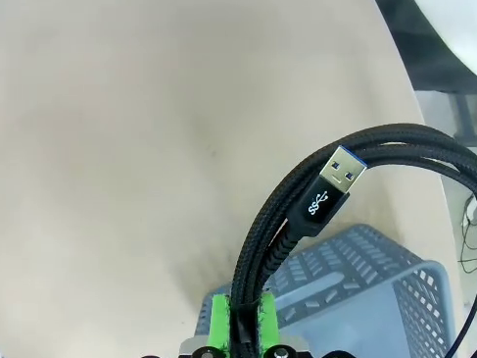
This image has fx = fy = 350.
Q: I'd like to know the width of the black USB plug near column 326, row 192. Answer in cm. Leave out the unit.
A: 1.3
Q: farther from camera: the black USB plug near column 326, row 192 or the grey basket near column 357, row 279?
A: grey basket
Q: Between the black USB plug near column 326, row 192 and the grey basket near column 357, row 279, what's the distance (cm)? Leave out the unit.
A: 16.0
Q: What would a ruler say the black USB plug near column 326, row 192 is, lengthwise (cm)? Leave out the unit.
A: 3.3
